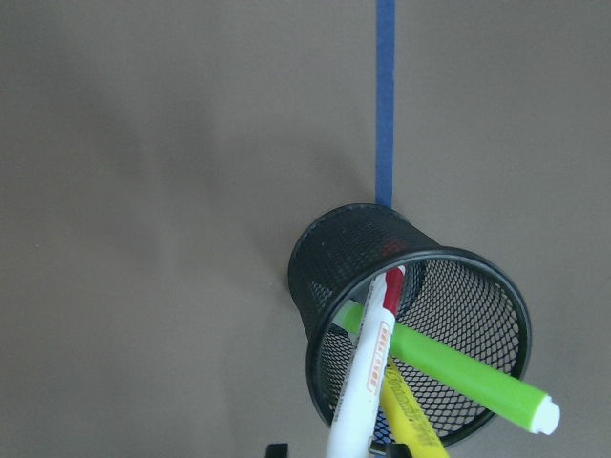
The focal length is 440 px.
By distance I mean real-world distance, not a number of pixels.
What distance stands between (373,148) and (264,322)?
0.118 metres

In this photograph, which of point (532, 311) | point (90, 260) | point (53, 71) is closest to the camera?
point (53, 71)

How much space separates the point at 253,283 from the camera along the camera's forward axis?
0.833 feet

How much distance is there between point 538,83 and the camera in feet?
0.813

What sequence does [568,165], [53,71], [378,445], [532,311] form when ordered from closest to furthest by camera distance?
[378,445], [53,71], [568,165], [532,311]

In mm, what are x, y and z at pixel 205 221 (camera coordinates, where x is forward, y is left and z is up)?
(240, 54, 5)

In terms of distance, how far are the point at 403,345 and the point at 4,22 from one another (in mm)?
232

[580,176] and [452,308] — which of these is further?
[580,176]

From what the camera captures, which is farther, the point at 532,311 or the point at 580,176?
the point at 532,311

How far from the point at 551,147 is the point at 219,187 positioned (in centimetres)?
19.3

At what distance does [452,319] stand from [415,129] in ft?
0.341

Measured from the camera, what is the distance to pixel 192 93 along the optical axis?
0.221 m

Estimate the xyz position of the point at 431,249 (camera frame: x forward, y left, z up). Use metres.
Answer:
(0.166, -0.047, -0.007)

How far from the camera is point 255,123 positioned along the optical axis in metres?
0.230

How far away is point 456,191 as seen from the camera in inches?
10.15

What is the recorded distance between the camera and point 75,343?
24.7 cm

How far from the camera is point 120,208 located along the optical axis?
231 mm

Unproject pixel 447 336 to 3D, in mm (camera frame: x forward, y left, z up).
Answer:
(228, -73, -54)

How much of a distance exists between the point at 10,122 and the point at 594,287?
35.3 centimetres

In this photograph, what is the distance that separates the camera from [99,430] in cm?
26.4

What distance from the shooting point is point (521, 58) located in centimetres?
24.3

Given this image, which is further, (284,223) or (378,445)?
(284,223)

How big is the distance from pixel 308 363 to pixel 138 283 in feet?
0.401
